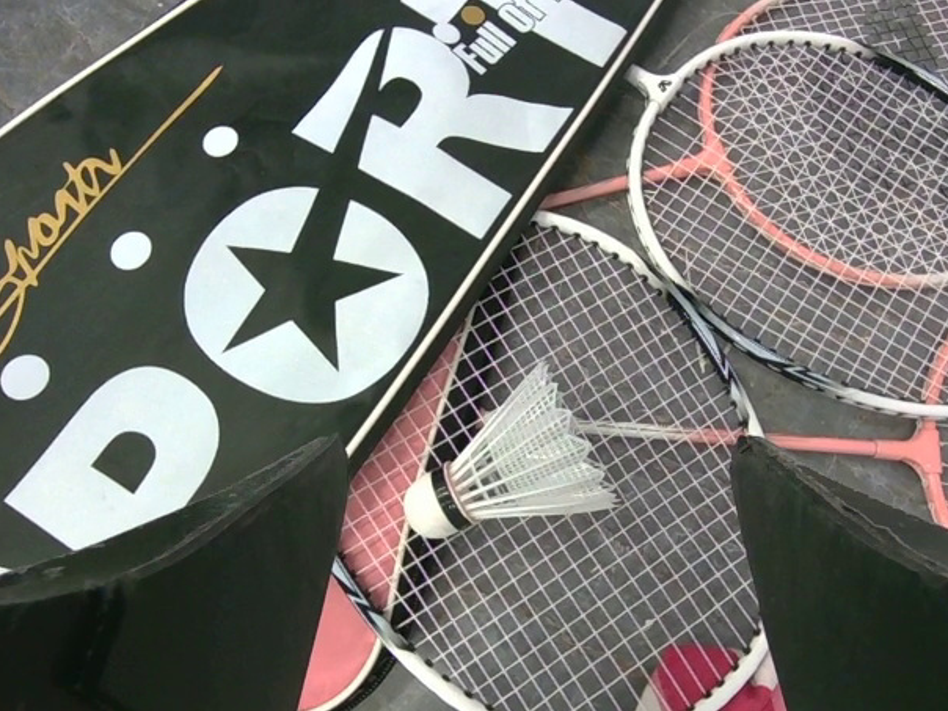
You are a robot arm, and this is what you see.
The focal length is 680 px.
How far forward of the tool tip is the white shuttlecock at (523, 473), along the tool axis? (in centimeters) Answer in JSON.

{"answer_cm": 4.9}

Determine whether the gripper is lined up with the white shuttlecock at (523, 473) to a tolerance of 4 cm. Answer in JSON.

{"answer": false}

